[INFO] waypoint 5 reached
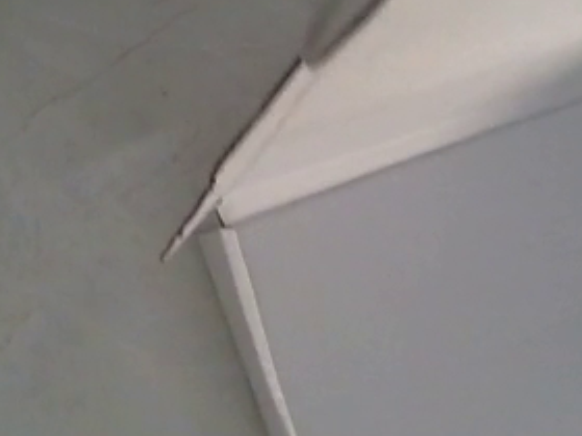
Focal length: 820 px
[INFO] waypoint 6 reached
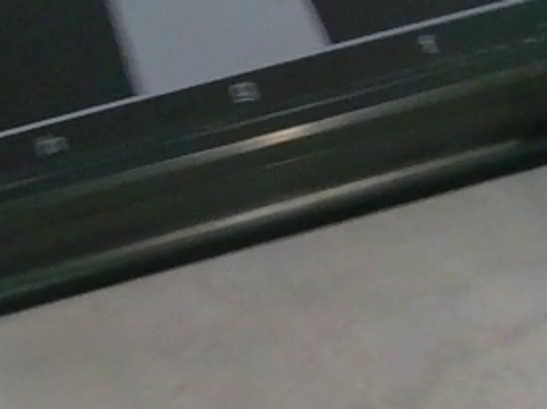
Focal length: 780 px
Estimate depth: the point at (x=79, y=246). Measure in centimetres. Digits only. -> 17.1
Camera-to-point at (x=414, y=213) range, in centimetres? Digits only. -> 19.1
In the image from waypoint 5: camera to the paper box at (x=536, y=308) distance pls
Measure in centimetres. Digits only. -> 26.4
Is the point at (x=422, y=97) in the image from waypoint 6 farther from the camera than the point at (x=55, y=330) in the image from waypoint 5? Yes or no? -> No.
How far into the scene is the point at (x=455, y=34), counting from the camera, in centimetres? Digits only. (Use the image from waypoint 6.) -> 16.7
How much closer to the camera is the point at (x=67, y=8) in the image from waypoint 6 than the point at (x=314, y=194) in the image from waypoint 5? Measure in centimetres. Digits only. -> 7.0
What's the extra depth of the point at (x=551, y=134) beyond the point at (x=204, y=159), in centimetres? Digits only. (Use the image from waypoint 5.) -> 3.7
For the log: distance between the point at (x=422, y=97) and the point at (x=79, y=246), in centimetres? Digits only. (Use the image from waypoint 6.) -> 8.0
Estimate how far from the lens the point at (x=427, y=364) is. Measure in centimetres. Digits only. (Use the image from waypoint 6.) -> 17.1
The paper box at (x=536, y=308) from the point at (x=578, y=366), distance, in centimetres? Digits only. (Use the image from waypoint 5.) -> 2.5
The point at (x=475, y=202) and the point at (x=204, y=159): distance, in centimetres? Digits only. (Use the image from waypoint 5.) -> 8.8
